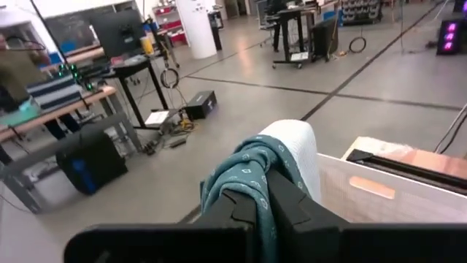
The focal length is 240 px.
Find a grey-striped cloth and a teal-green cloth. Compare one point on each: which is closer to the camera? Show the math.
Grey-striped cloth: pixel (55, 92), depth ≈ 209.9 cm
Teal-green cloth: pixel (238, 175), depth ≈ 8.6 cm
Depths: 8.6 < 209.9
Closer to the camera: teal-green cloth
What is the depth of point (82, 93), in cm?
228.8
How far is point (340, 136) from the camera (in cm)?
232.0
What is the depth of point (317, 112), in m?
2.834
